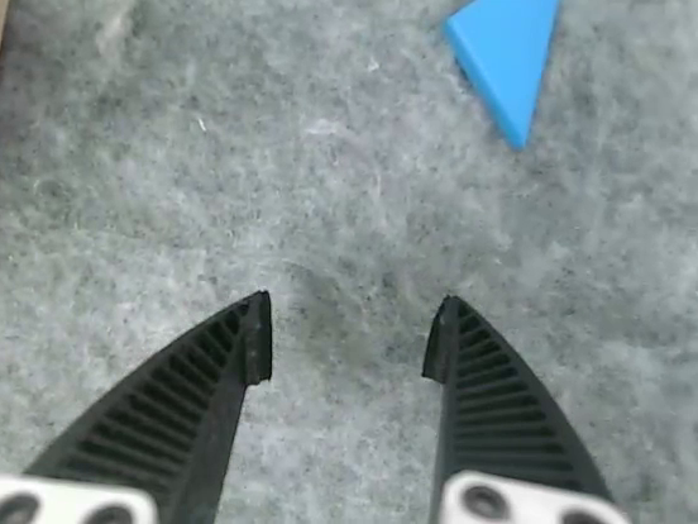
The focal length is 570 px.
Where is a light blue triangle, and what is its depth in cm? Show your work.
Pixel: (514, 44)
Edges: (445, 21), (548, 46)
Span in the image = √((548 − 445)² + (46 − 21)²) = 106 px
Actual span ≈ 2.4 cm
Depth = focal length × actual span ÷ span in the image = 570 × 2.4 ÷ 106 = 12.9 cm
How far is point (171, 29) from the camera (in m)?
0.13
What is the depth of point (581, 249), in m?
0.14
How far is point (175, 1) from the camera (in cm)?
13.4
